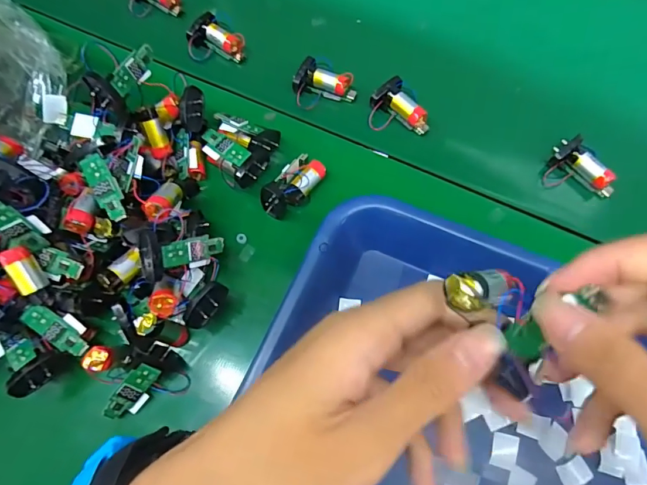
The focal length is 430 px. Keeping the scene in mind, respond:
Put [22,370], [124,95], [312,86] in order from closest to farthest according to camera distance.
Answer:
[22,370] → [124,95] → [312,86]

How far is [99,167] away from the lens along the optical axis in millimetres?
283

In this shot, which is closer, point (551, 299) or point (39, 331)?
point (551, 299)

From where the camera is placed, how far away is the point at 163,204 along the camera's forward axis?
0.917ft

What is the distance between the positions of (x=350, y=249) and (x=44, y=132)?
0.808ft

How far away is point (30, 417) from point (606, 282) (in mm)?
453

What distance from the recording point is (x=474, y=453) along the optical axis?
0.858 ft

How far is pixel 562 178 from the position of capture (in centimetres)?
32.7

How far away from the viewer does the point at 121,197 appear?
0.939 ft

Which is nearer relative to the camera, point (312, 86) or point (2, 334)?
point (2, 334)

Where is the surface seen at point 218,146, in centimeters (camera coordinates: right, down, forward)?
(-7.8, -7.2, 33.2)

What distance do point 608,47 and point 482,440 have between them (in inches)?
14.46

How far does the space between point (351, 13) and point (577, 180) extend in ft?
0.828

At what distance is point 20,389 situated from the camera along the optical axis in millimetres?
279

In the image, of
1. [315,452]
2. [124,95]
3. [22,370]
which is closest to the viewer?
[315,452]

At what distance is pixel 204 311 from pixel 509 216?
22.9 cm

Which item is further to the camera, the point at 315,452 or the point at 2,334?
the point at 2,334

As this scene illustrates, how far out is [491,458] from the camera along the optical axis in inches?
10.20

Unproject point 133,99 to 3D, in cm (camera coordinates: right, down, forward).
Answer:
(-13.7, -10.4, 32.6)

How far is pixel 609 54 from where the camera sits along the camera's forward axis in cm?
37.2

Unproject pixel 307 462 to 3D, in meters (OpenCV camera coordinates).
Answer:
(-0.005, 0.074, 0.146)

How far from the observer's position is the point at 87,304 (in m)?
0.306
